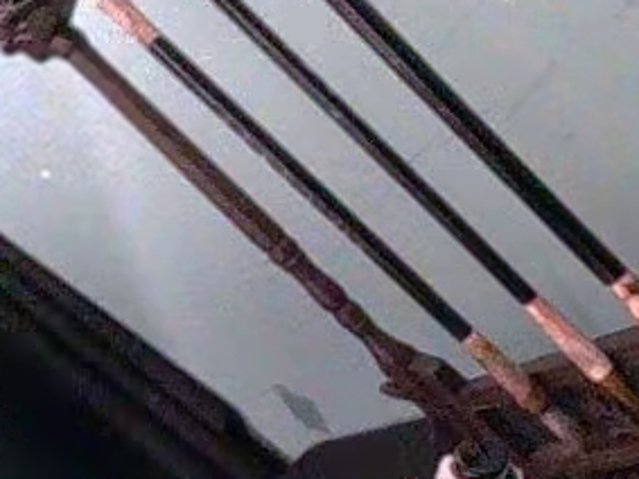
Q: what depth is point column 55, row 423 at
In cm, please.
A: 97.6 cm from the camera.
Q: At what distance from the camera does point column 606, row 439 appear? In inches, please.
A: About 13.3 in.
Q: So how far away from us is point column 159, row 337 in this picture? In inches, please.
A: Point column 159, row 337 sits about 37.8 in away.
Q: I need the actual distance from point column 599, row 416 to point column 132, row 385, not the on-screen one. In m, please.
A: That's roughly 0.708 m.
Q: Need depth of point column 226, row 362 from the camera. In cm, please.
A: The depth is 90.8 cm.
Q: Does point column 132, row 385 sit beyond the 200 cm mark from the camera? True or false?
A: False.
